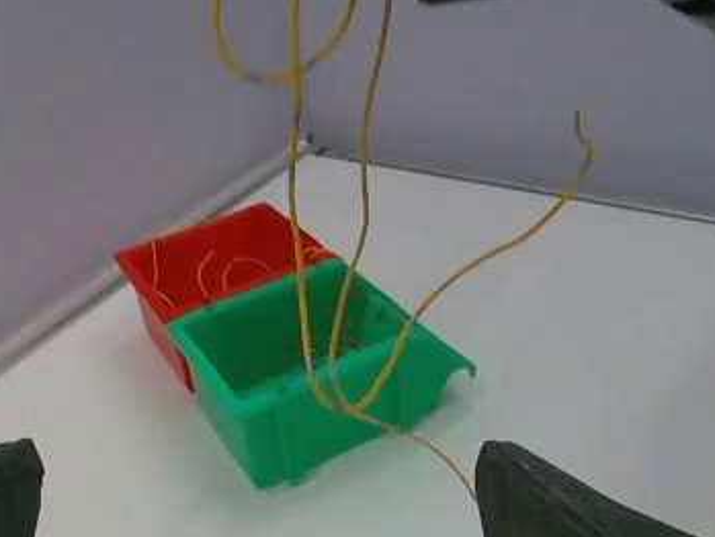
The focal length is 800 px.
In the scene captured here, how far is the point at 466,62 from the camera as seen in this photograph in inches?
35.06

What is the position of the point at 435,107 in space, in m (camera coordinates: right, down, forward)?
(0.084, -0.176, 0.933)

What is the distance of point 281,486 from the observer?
515mm

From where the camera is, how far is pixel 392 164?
984mm

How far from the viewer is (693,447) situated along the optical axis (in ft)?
1.72

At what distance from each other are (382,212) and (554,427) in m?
0.35

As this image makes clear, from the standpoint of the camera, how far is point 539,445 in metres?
0.53

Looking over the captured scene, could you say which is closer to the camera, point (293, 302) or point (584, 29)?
point (293, 302)

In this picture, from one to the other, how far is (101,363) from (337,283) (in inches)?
8.24

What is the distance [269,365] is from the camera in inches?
23.74

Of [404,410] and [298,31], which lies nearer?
[404,410]

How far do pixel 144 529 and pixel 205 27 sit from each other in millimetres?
543

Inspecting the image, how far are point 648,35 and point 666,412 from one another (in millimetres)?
388

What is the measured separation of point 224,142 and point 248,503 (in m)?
0.50

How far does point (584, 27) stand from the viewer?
2.659 ft

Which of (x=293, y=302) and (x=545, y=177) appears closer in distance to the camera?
(x=293, y=302)

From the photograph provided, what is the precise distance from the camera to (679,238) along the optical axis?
74.8 centimetres

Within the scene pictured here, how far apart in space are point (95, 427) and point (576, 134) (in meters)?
0.56

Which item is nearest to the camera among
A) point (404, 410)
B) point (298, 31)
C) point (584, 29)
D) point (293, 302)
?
point (404, 410)

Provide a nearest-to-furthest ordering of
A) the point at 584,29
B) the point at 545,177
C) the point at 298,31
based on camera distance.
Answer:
the point at 584,29
the point at 545,177
the point at 298,31

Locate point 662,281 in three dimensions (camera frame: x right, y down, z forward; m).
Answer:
(0.252, 0.013, 0.691)

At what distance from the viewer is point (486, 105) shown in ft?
2.95

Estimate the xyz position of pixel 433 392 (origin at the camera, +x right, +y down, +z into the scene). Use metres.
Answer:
(0.052, 0.087, 0.557)
